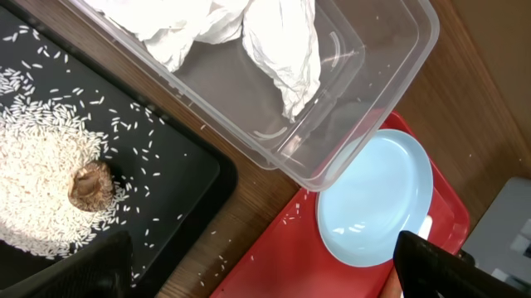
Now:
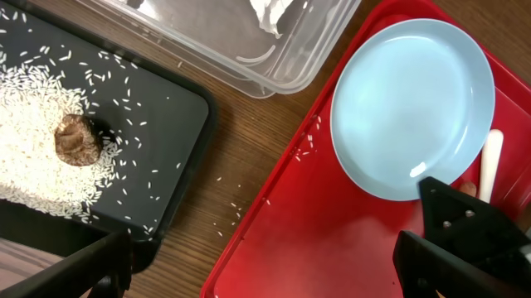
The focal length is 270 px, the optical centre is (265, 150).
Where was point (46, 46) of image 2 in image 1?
[79, 88]
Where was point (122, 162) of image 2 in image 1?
[126, 208]
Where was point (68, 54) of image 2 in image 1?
[100, 99]
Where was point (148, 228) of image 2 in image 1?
[134, 274]
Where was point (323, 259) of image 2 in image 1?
out of view
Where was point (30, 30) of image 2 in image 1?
[68, 70]
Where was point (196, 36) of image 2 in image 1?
[223, 107]
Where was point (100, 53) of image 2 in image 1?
[132, 104]
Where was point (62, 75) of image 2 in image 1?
[88, 118]
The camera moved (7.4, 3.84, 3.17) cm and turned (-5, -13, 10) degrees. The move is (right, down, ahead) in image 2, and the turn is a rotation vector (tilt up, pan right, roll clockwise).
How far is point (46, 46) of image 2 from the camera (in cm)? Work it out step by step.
Match in image 1: (79, 88)
Lens distortion: small
Without the rotation = (79, 88) rotated by (5, 13, -10) degrees = (147, 97)
Shift in x = 147 − 46 = 101 px
Pixels from centre = 147 − 265 = -118 px
Depth = (focal length × move right − pixels from centre × move ahead) ÷ shift = (270 × 7.4 − (-118) × 3.17) ÷ 101 = (1998 − (-374.06)) ÷ 101 = 2372.06 ÷ 101 = 23.5 cm
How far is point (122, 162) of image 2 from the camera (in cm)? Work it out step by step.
Match in image 1: (126, 208)
Lens distortion: small
Without the rotation = (126, 208) rotated by (5, 13, -10) degrees = (207, 196)
Shift in x = 207 − 122 = 85 px
Pixels from centre = 207 − 265 = -58 px
Depth = (focal length × move right − pixels from centre × move ahead) ÷ shift = (270 × 7.4 − (-58) × 3.17) ÷ 85 = (1998 − (-183.86)) ÷ 85 = 2181.86 ÷ 85 = 25.7 cm
